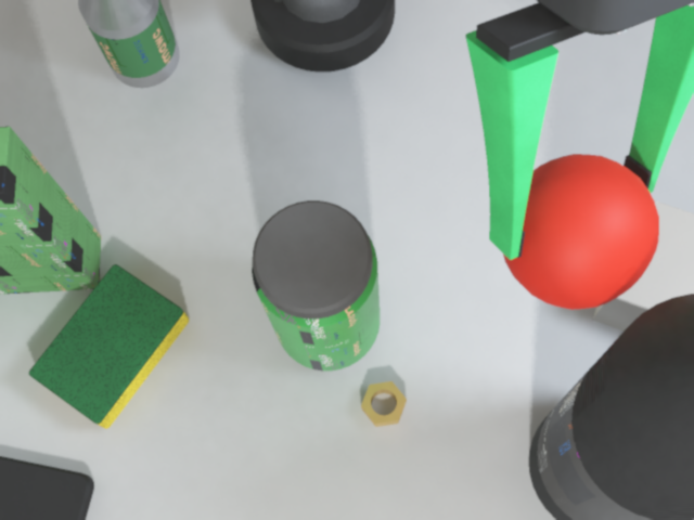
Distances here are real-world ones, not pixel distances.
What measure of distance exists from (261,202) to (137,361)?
144 mm

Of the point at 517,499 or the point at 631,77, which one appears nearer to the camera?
the point at 517,499

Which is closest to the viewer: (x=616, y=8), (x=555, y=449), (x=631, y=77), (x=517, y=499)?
(x=616, y=8)

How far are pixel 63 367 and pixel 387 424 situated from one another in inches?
8.38

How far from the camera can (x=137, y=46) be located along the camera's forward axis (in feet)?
2.148

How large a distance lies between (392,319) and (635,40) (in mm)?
280

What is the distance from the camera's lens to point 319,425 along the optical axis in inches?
24.35

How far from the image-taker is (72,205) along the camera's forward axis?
1.991 feet

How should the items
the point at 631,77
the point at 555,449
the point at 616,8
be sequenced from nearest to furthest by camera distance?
the point at 616,8 → the point at 555,449 → the point at 631,77

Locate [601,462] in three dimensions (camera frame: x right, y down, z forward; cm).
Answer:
(11.2, 8.9, 41.8)

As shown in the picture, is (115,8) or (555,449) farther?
(115,8)

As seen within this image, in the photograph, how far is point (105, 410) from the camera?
60.2cm

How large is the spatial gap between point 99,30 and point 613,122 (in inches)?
14.36

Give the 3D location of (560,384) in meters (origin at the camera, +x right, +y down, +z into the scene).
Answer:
(0.140, 0.081, 0.620)

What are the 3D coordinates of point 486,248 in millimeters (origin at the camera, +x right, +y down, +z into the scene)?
(96, -8, 653)

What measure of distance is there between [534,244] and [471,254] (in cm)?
25.0

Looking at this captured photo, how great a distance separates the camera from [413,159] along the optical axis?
0.677 meters

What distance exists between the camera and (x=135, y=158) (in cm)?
68.8

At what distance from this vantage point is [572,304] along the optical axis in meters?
0.415

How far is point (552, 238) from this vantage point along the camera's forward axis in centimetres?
39.6

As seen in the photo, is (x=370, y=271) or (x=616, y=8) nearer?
(x=616, y=8)

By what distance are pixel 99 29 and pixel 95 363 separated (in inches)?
8.78

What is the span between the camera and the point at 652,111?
0.408 meters
